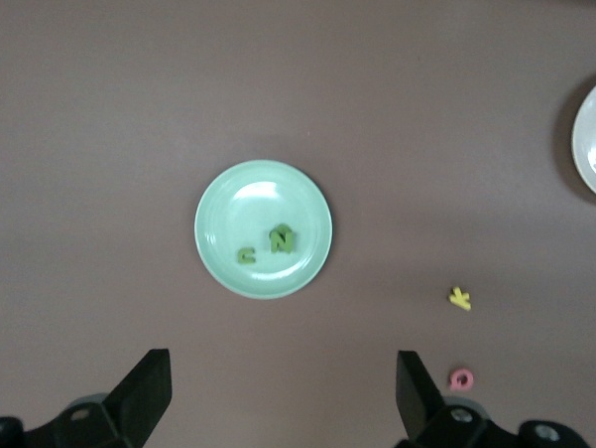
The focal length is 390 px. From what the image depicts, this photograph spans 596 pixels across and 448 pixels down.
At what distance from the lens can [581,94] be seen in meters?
0.53

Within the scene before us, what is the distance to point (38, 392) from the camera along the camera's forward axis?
63.5 cm

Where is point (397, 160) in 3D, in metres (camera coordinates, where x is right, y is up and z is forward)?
(0.144, 0.092, 0.555)

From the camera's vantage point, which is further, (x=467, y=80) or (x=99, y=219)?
(x=99, y=219)

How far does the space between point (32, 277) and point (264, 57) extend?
497 millimetres

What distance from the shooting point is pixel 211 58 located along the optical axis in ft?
1.83

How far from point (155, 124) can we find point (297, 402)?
48.0cm

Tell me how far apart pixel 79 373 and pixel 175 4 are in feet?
1.93

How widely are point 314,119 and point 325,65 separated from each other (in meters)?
0.08

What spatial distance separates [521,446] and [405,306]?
1.641 ft

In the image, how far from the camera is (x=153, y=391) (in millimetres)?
135

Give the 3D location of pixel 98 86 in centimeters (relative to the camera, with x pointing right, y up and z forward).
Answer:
(-29.4, 20.2, 57.3)

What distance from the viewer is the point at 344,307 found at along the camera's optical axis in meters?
0.58

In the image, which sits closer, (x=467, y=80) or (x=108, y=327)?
(x=467, y=80)

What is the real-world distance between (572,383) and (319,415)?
1.293ft

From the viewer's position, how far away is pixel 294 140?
562 millimetres

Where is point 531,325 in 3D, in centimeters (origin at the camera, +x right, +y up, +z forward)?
(35.4, -15.4, 56.9)

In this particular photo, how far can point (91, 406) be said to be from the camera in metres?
0.11

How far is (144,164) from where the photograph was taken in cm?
58.1

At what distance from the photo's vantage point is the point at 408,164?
0.56 meters
